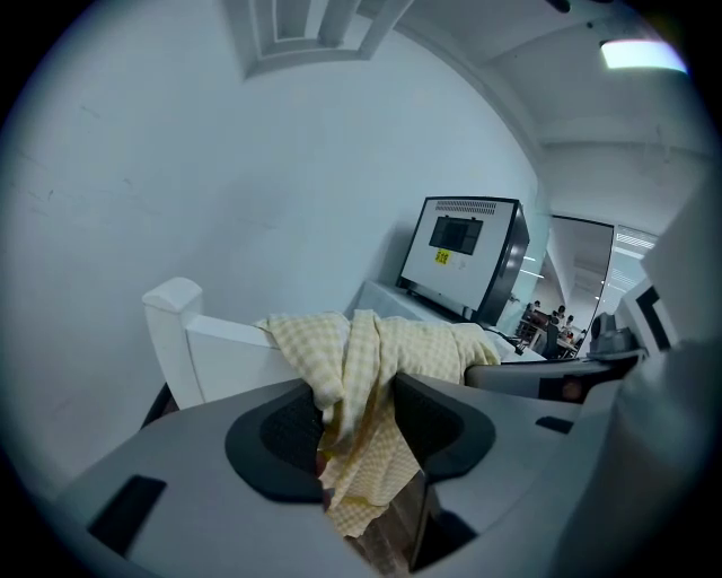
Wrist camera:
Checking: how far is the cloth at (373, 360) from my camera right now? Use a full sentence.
The cloth at (373, 360) has a depth from the camera of 0.088 m.
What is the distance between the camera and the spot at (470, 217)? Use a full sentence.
The camera is separated from the spot at (470, 217) by 0.545 m.
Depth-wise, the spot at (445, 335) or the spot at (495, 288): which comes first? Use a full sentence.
Of the two, the spot at (445, 335) and the spot at (495, 288), the one nearest the camera is the spot at (445, 335).
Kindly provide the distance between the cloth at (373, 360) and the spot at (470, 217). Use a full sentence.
A straight line from the cloth at (373, 360) to the spot at (470, 217) would be 0.687 m long.
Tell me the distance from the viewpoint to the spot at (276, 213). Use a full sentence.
In camera coordinates, the spot at (276, 213) has a depth of 0.675 m.
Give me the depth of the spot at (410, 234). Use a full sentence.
The distance between the lens and the spot at (410, 234) is 0.921 m.
